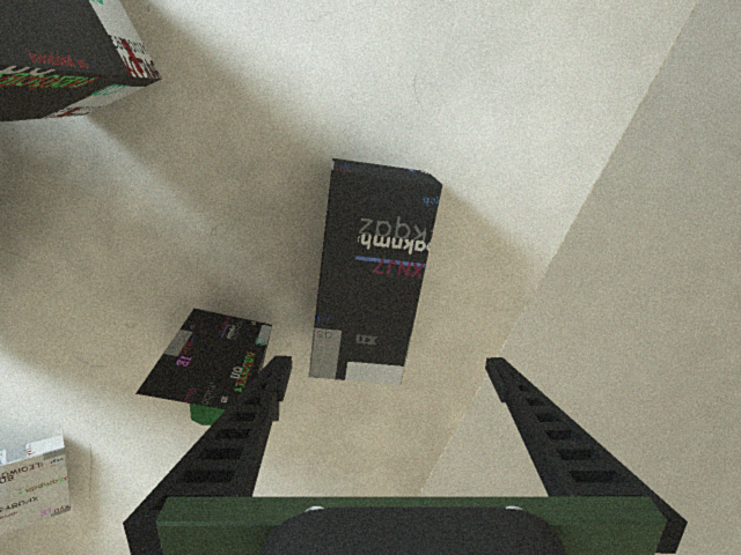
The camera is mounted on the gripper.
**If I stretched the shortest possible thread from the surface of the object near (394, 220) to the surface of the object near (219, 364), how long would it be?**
~2.3 cm

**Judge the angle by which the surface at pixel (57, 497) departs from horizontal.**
~34°

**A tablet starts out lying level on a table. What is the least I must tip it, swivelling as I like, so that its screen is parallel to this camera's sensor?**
~23°

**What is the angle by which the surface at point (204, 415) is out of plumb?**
~88°

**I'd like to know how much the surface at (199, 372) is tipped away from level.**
~90°

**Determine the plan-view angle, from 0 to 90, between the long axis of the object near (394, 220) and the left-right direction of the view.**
~82°

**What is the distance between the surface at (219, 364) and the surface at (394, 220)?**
~10.2 cm

